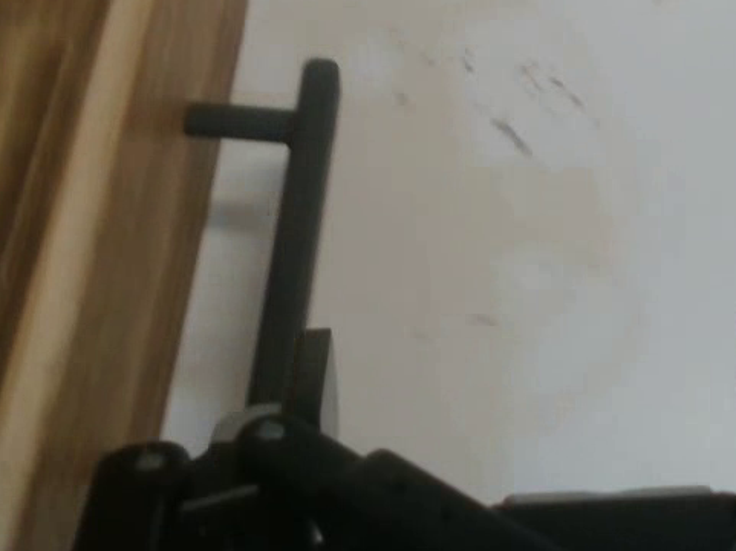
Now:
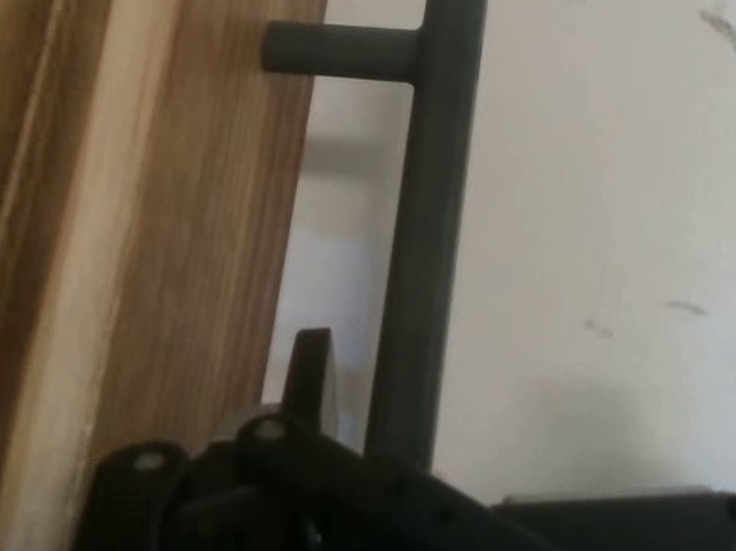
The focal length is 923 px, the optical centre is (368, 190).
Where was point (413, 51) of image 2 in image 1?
[290, 125]
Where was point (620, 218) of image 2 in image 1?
[436, 258]
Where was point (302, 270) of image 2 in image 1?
[201, 294]
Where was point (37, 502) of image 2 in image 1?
[33, 369]
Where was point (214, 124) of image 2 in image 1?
[152, 159]
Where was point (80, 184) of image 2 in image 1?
[71, 174]
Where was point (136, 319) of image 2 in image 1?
[99, 268]
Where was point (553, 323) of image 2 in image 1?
[387, 332]
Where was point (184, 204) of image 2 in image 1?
[131, 204]
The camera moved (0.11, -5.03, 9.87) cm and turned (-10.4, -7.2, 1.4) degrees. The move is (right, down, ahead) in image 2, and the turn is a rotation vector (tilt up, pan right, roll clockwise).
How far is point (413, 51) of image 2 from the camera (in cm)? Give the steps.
Same point in image 1: (290, 125)
Lens distortion: small
Corrected for the turn = (290, 125) rotated by (10.4, 7.2, -1.4) degrees = (402, -47)
Disparity in y = -47 - 51 = -98 px
Pixels from centre = -47 - 190 = -237 px
Depth = (focal length * move down - pixels from centre * move ahead) / disparity = (923 * (-5.03) - (-237) * 9.87) / (-98) = (-4642.69 - (-2339.19)) / (-98) = -2303.5 / (-98) = 23.5 cm
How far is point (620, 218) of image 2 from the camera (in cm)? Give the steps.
Same point in image 1: (436, 258)
Lens distortion: small
Corrected for the turn = (436, 258) rotated by (10.4, 7.2, -1.4) degrees = (555, 86)
Disparity in y = 86 - 218 = -132 px
Pixels from centre = 86 - 190 = -104 px
Depth = (focal length * move down - pixels from centre * move ahead) / disparity = (923 * (-5.03) - (-104) * 9.87) / (-132) = (-4642.69 - (-1026.48)) / (-132) = -3616.21 / (-132) = 27.4 cm
